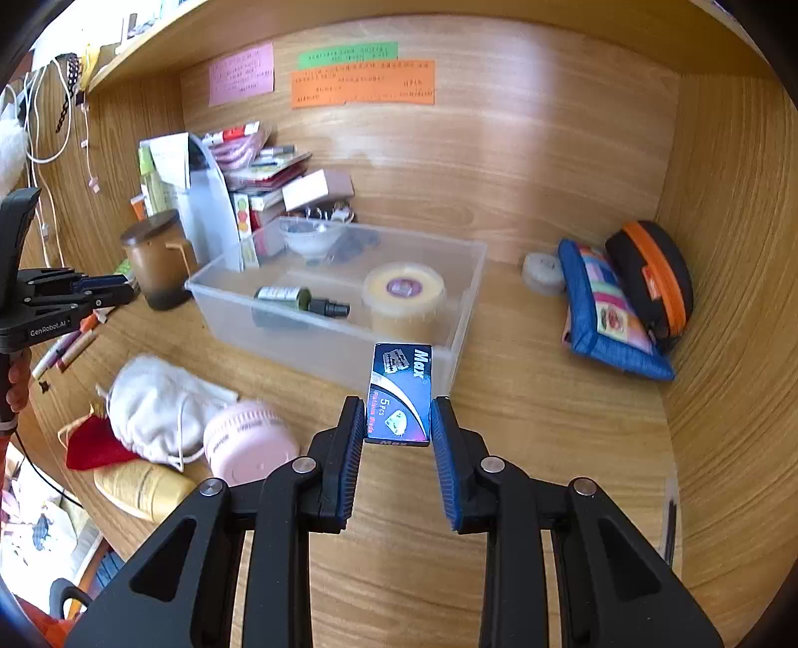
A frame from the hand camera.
If the white pouch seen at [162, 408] were picked up and set down at the small blue Max box seen at [400, 392], which way would it have moved across the image: left or right?
right
Does the small blue Max box seen at [400, 392] measure less than 5.3 cm in width? Write 1 for yes and 0 for no.
1
